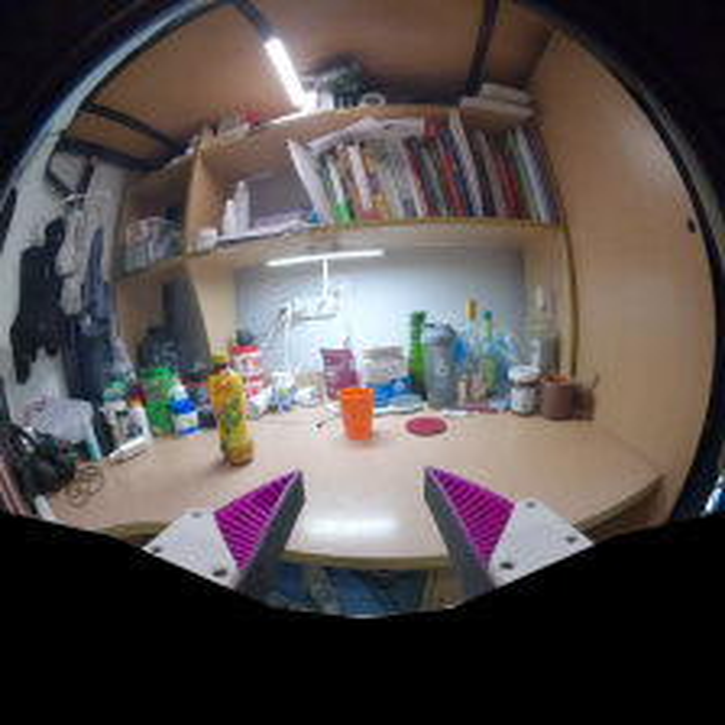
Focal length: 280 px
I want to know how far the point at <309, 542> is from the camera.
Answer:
279 mm
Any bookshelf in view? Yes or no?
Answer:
Yes
